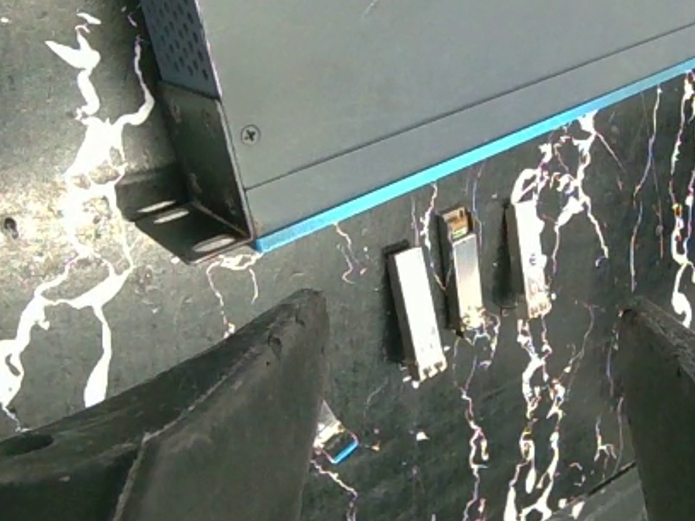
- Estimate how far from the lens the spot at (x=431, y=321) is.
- 31.0 cm.
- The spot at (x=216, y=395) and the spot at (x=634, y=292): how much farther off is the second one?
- 32.1 cm.
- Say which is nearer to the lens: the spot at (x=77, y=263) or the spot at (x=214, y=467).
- The spot at (x=214, y=467).
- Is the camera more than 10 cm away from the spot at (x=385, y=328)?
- Yes.
